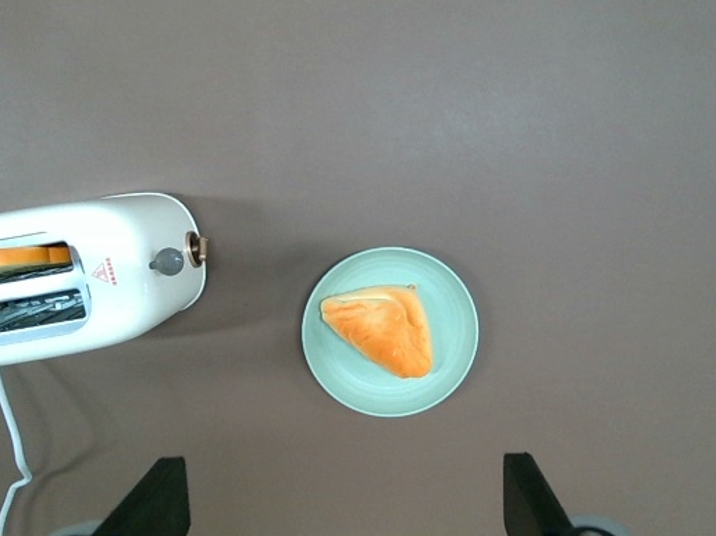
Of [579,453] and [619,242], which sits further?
[579,453]

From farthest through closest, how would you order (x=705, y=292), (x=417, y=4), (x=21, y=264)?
1. (x=705, y=292)
2. (x=417, y=4)
3. (x=21, y=264)

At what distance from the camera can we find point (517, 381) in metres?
0.634

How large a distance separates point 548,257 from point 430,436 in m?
0.258

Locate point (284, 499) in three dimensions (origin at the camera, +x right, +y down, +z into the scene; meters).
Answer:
(-0.091, 0.287, 0.667)

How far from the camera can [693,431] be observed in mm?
639

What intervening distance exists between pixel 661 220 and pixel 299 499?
0.548 m

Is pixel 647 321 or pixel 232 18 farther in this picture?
pixel 647 321

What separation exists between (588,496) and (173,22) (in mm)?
740

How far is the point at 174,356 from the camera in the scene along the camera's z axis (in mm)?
641

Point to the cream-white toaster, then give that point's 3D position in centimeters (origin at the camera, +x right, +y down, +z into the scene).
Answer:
(63, 281), at (-25.1, 1.1, 46.7)

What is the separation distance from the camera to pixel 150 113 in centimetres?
59.7

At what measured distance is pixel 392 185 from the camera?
1.973 ft

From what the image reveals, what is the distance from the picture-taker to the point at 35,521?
68.1 cm

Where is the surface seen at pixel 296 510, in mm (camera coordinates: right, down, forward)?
(-76, 302, 669)

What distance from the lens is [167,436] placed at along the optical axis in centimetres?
65.8

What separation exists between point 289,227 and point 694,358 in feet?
1.666

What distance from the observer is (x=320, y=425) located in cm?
65.0

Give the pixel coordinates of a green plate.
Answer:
(451, 364)
